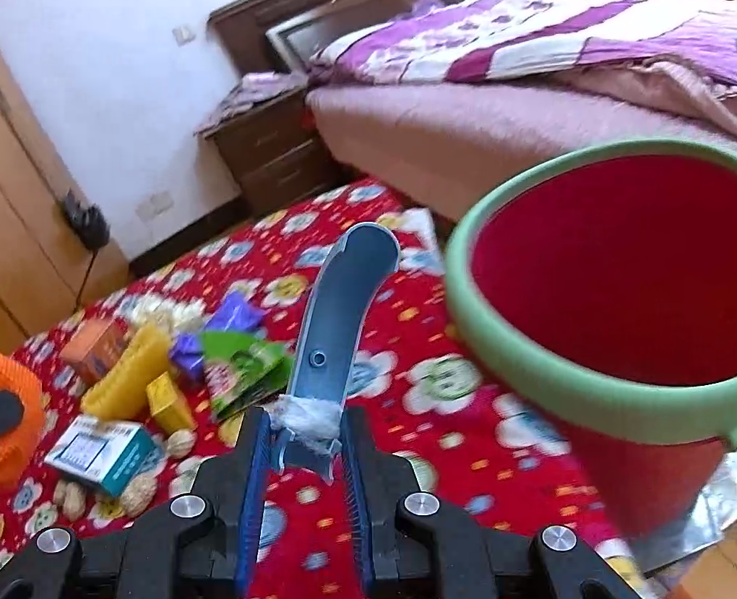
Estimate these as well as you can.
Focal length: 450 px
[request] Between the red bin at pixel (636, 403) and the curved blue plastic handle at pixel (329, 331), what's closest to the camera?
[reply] curved blue plastic handle
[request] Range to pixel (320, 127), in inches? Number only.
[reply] 66.5
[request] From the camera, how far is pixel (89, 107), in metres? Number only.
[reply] 1.573
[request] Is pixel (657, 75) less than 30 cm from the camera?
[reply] No
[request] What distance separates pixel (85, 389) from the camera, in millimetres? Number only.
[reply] 347
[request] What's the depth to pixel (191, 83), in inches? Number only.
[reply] 68.5
